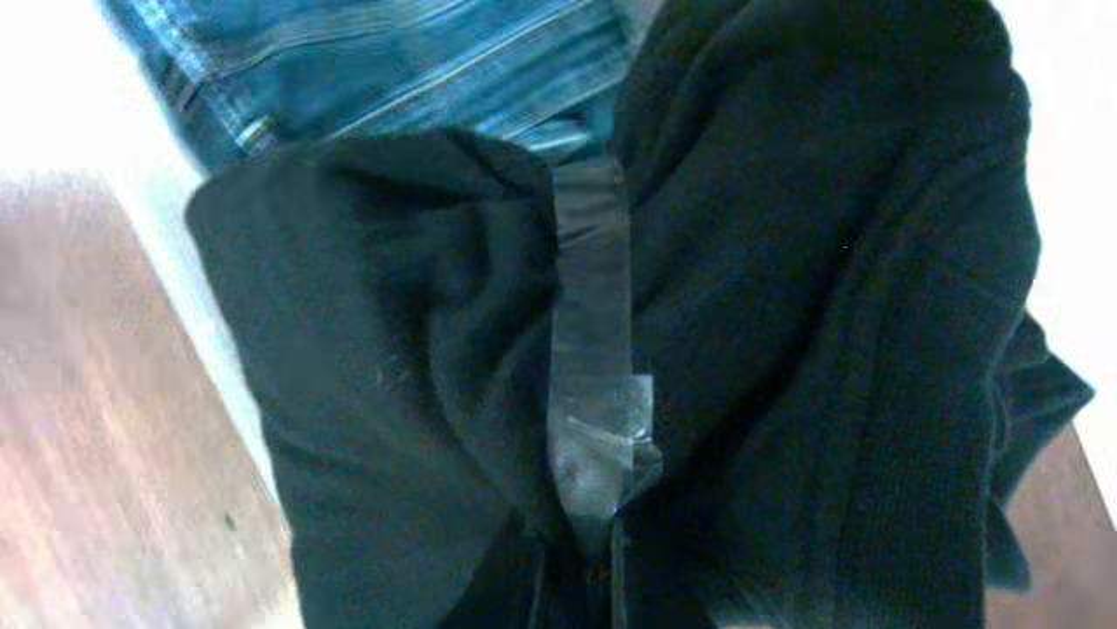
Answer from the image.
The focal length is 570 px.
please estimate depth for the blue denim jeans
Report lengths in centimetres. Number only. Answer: 24.4
